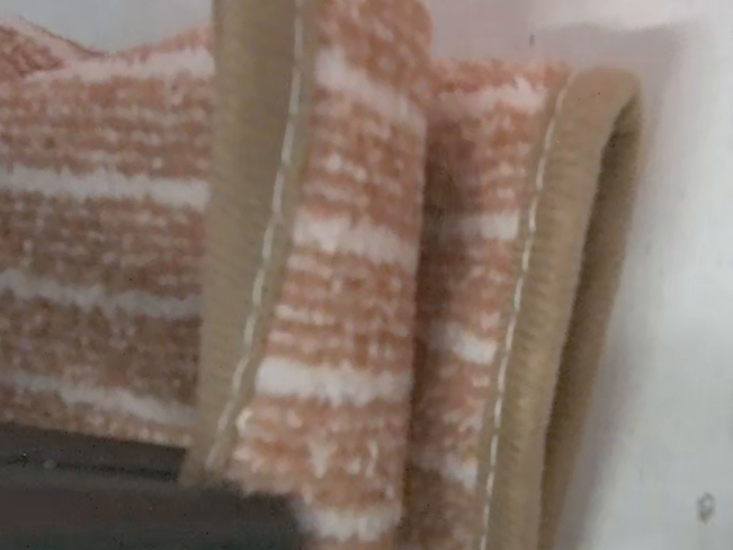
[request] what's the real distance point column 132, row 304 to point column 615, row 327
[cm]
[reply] 6.0
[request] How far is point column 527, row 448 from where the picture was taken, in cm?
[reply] 8.4
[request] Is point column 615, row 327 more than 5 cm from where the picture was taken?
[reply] Yes.
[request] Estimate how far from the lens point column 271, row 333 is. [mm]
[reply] 72
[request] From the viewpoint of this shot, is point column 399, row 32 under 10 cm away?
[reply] Yes.
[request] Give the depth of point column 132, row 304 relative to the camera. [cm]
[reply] 9.7
